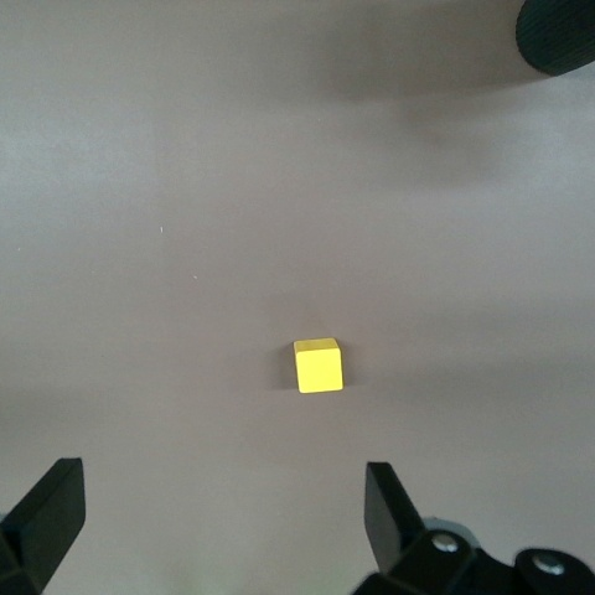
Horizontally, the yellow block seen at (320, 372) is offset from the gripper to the right.
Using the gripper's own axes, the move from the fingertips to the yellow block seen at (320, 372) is 8.1 cm to the right, 6.6 cm down and 37.0 cm forward.
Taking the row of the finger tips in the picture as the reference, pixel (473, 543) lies below it.
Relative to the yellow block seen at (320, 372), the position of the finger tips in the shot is lower.
